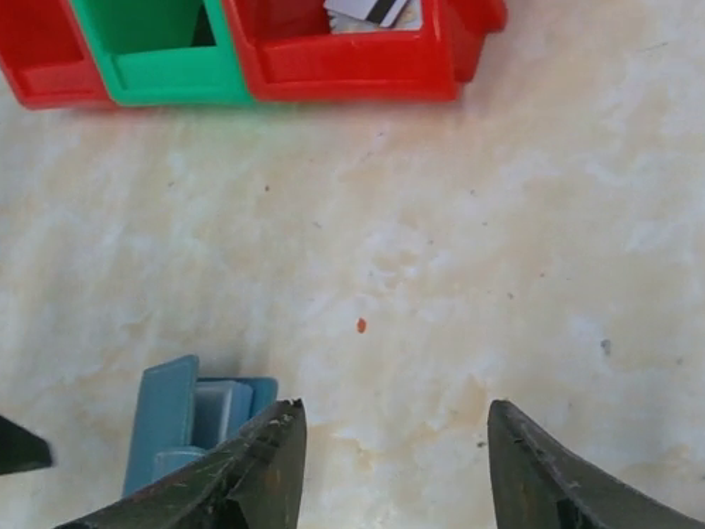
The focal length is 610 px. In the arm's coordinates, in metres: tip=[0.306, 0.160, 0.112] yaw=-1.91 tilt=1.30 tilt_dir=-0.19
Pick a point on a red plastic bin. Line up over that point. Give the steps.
Red plastic bin: at (305, 64)
Spot straight below the gripper: (518, 473)
Offset right in the image ≈ -0.075 m
Offset up in the image ≈ 0.191 m
Image right, in the arm's axes = (cos(yaw), sin(yaw)) = (cos(-1.91), sin(-1.91)) = (-0.333, -0.943)
Image up, in the arm's axes = (-sin(yaw), cos(yaw)) = (0.943, -0.333)
Move = offset right * image right + offset up * image up = -0.075 * (-0.333, -0.943) + 0.191 * (0.943, -0.333) = (0.205, 0.007) m
Target = tip + move = (0.306, 0.160) + (0.205, 0.007) = (0.511, 0.167) m
Distance to move = sqrt(0.205^2 + 0.007^2) = 0.205 m
Lined up before moving (within 0.02 m)? 0.205 >= 0.02, so no
